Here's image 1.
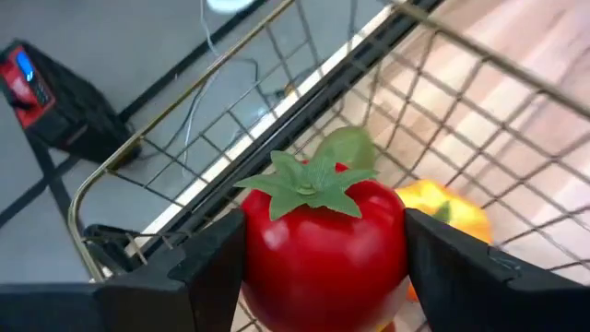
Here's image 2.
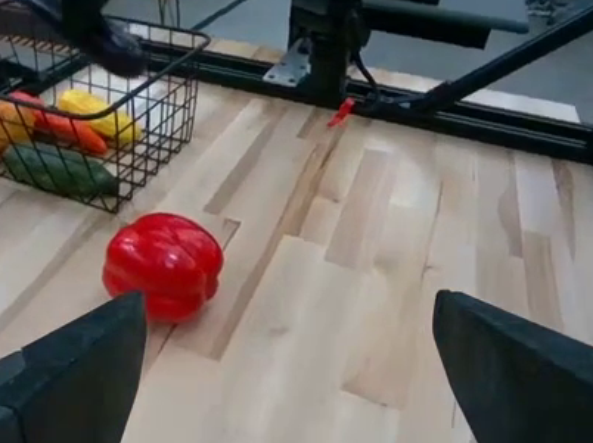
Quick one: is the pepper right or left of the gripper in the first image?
right
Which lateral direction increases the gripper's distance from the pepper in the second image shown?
right
